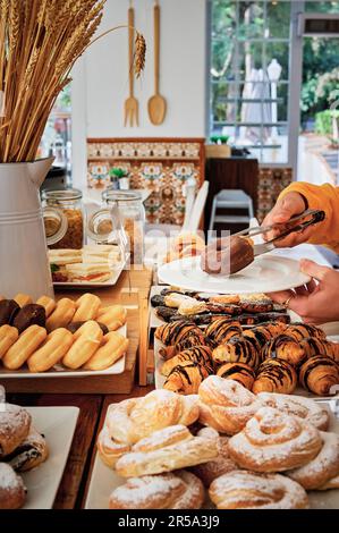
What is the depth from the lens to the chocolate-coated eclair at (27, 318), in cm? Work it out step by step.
Edges: (13, 319), (46, 319)
Actual span across the view ≈ 5.7 cm
Apparent span = 46 - 13 = 33 px
Focal length ≈ 670 px
Depth = focal length · actual span / apparent span = 670 · 5.7 / 33 = 115.7 cm
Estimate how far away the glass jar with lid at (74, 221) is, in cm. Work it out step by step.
Edges: (62, 189), (67, 249)
Actual span across the view ≈ 16.8 cm
Apparent span = √((67 - 62)² + (249 - 189)²) = 60 px
Depth = focal length · actual span / apparent span = 670 · 16.8 / 60 = 187.6 cm
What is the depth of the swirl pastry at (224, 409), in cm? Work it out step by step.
Edges: (198, 404), (258, 404)
Actual span across the view ≈ 7.8 cm
Apparent span = 258 - 198 = 60 px
Depth = focal length · actual span / apparent span = 670 · 7.8 / 60 = 87.1 cm
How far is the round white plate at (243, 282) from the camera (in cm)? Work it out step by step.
Edges: (158, 279), (303, 272)
Actual span across the view ≈ 26.5 cm
Apparent span = √((303 - 158)² + (279 - 272)²) = 145 px
Depth = focal length · actual span / apparent span = 670 · 26.5 / 145 = 122.4 cm
